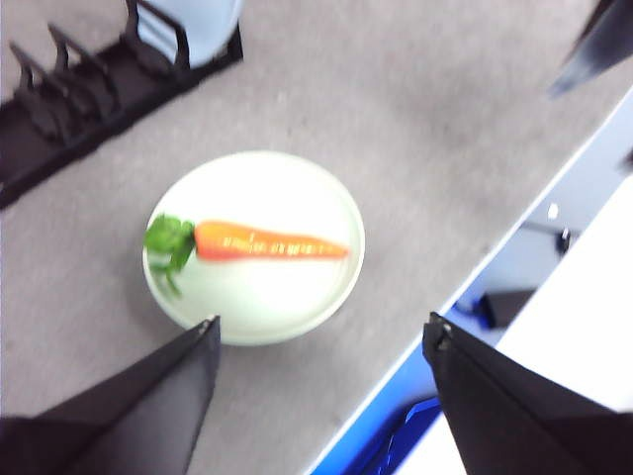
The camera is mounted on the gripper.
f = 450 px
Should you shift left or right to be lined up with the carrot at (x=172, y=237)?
Left
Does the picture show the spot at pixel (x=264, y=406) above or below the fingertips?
Below
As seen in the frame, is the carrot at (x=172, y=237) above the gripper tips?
Yes
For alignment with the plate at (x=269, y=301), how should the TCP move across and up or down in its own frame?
Left 0.049 m, then down 0.124 m
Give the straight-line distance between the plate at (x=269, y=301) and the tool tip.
0.279 m
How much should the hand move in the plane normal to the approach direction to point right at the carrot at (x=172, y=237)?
Left 0.136 m, then down 0.070 m
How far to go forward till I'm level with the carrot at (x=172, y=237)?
0.265 m
